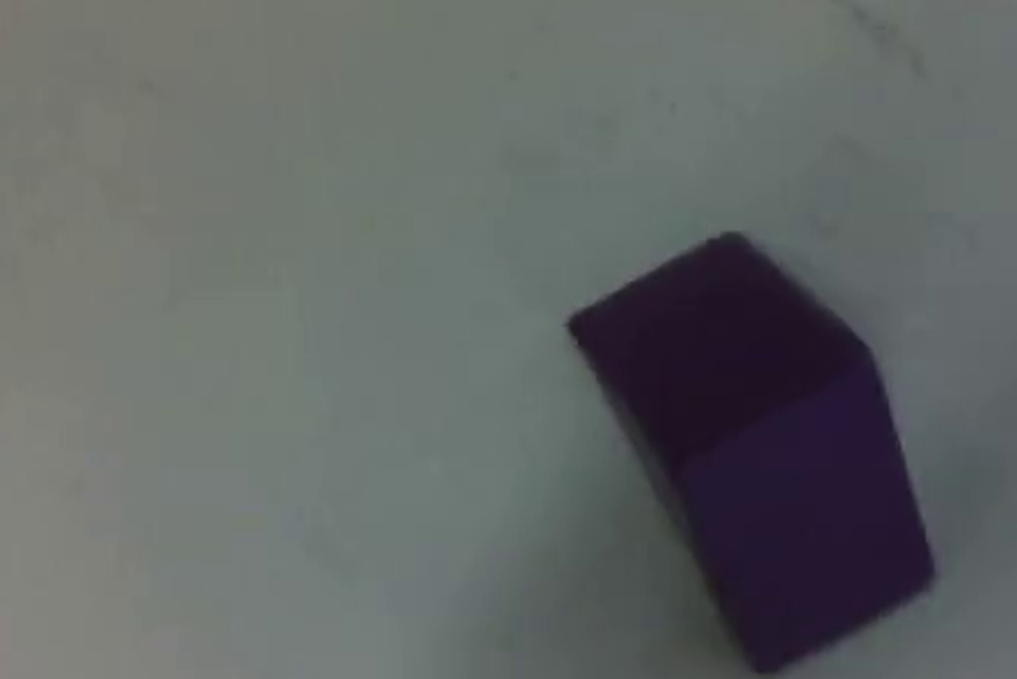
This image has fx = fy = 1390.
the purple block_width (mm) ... 30
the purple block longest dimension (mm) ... 58
